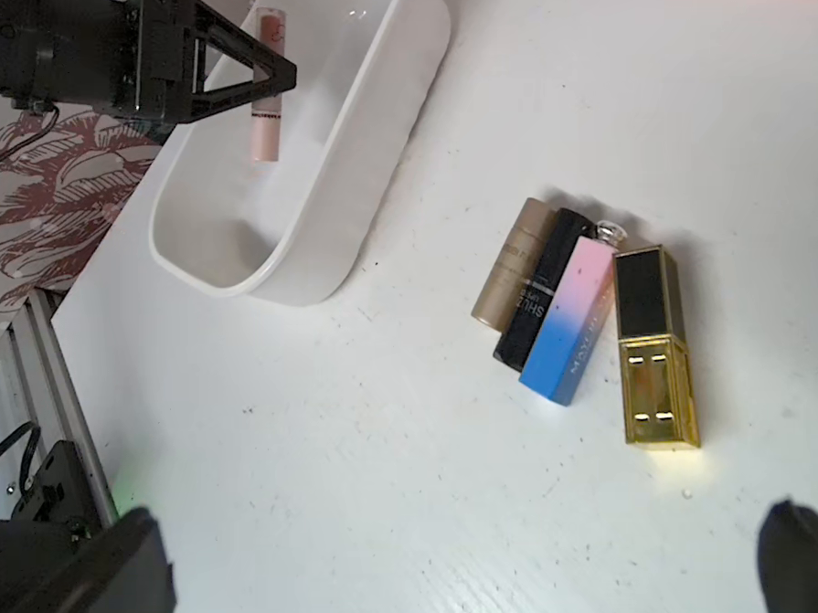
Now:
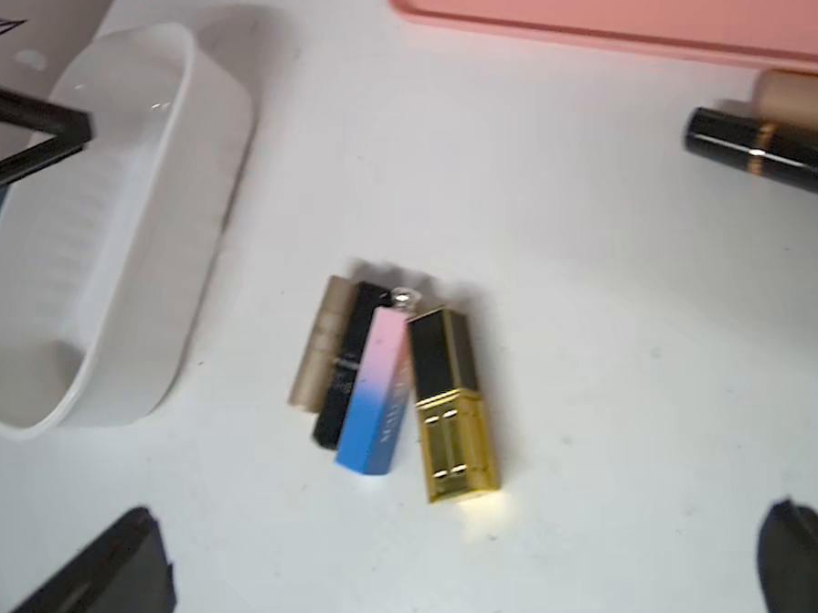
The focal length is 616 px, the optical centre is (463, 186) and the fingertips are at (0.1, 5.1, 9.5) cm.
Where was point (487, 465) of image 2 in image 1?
[690, 420]
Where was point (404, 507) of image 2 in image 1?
[585, 443]
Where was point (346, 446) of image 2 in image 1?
[533, 369]
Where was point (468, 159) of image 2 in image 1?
[695, 100]
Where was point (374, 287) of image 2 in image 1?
[576, 216]
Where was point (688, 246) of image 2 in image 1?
out of view
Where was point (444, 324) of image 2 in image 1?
[659, 265]
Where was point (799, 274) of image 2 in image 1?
out of view
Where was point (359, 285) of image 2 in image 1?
[559, 212]
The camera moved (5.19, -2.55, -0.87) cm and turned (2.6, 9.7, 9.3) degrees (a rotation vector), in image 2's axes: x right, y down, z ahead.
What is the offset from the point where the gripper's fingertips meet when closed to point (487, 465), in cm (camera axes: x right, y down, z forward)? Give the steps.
In image 1: (690, 420)
Lens distortion: small
Corrected for the turn = (690, 420) rotated by (-2.6, -9.7, -9.3) degrees = (616, 409)
Disparity in x = 616 - 487 = 129 px
Pixels from centre = 616 - 463 = 153 px
Depth = (focal length · move right - pixels from centre · move ahead) / disparity = (616 · 5.19 - 153 · (-0.87)) / 129 = (3197.04 - (-133.11)) / 129 = 3330.15 / 129 = 25.8 cm
Right of the camera ≈ 1.0 cm
Down from the camera ≈ 10.9 cm
From the fingertips = (right, down, depth) - fingertips = (1.0, 10.9, 25.8) - (0.1, 5.1, 9.5) = (0.9, 5.8, 16.3) cm
Between the fingers? no
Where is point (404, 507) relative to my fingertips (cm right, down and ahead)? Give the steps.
In image 1: (585, 443)
Lens distortion: small
Corrected for the turn = (585, 443) rotated by (-2.6, -9.7, -9.3) degrees = (523, 455)
Disparity in x = 523 - 404 = 119 px
Pixels from centre = 523 - 463 = 60 px
Depth = (focal length · move right - pixels from centre · move ahead) / disparity = (616 · 5.19 - 60 · (-0.87)) / 119 = (3197.04 - (-52.2)) / 119 = 3249.24 / 119 = 27.3 cm
Right of the camera ≈ -2.6 cm
Down from the camera ≈ 13.3 cm
From the fingertips = (right, down, depth) - fingertips = (-2.6, 13.3, 27.3) - (0.1, 5.1, 9.5) = (-2.7, 8.2, 17.8) cm
Between the fingers? no
